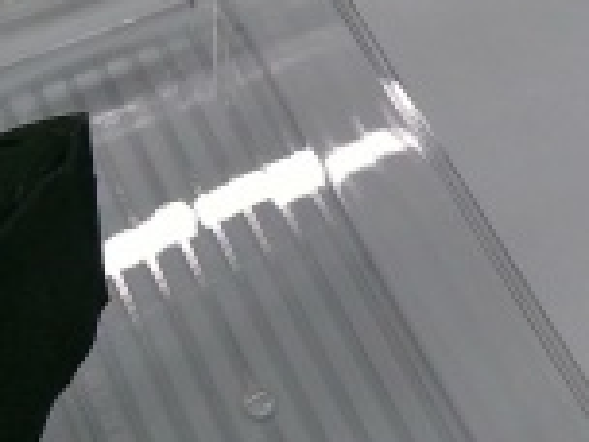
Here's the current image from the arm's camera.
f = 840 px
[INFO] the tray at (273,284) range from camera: 23.7 cm
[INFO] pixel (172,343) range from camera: 22.9 cm
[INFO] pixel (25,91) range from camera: 25.5 cm
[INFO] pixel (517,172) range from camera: 25.5 cm
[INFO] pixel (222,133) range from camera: 25.4 cm
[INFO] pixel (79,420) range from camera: 22.1 cm
